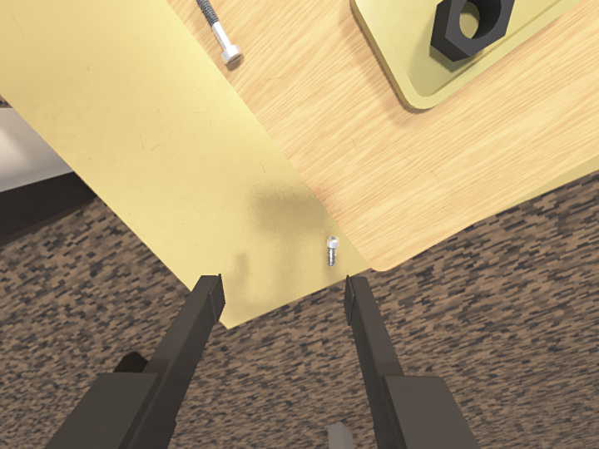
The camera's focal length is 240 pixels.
The distance from the camera to pixel (227,439) exceeds that to the nut @ (486,30) by 2.021 m.
Comparing how far the bolt @ (332,249) and pixel (517,316) are from the camera, the nearer is the bolt @ (332,249).
Pixel (432,56) and pixel (473,175) differ in depth, and the closer of them is pixel (432,56).
